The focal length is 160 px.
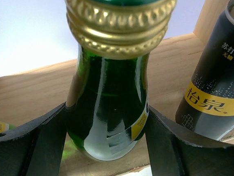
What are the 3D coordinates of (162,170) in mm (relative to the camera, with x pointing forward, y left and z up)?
(91, -26, -47)

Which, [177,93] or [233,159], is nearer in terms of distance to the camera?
[233,159]

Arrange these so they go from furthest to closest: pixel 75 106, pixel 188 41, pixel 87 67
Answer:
pixel 188 41 → pixel 75 106 → pixel 87 67

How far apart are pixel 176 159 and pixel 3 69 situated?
0.311 metres

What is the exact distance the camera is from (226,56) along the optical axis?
0.102m

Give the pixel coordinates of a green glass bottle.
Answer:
(110, 104)

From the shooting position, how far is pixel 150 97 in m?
0.233

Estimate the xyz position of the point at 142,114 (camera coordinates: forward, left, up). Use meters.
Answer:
(0.113, -0.018, -0.019)

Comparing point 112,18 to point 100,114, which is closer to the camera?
point 112,18

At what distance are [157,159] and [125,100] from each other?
0.044m

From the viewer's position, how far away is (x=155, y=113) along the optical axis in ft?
0.390

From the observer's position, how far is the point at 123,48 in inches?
2.69

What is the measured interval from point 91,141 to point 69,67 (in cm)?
18.7

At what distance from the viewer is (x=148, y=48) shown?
7.2 centimetres

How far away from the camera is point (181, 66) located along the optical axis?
0.265 m

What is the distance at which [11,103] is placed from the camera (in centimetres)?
23.7

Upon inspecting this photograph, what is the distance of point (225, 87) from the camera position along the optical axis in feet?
0.369

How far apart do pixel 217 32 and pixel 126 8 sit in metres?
0.079
